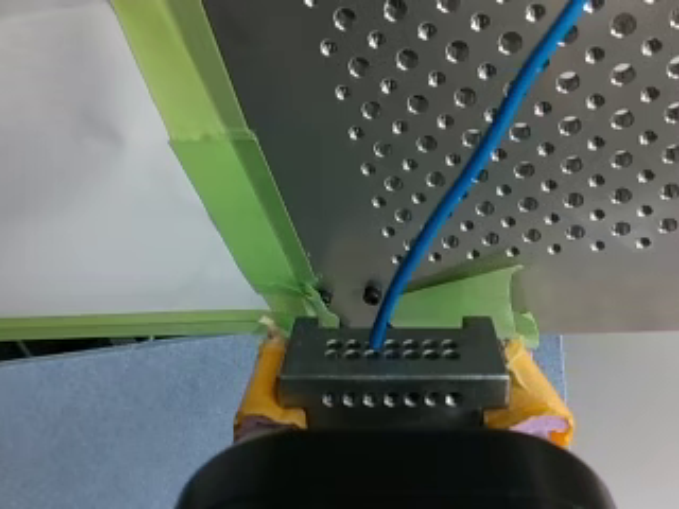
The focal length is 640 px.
**Tell me the distance between the camera and the spot at <518, 117>.**
approx. 26.7 centimeters

**What depth does the camera see the spot at <223, 444> at?**
approx. 48.9 centimeters

**Estimate, in the real 3D scene, the distance from the spot at <22, 319> to the spot at <518, 117>.**
approx. 37.5 centimeters

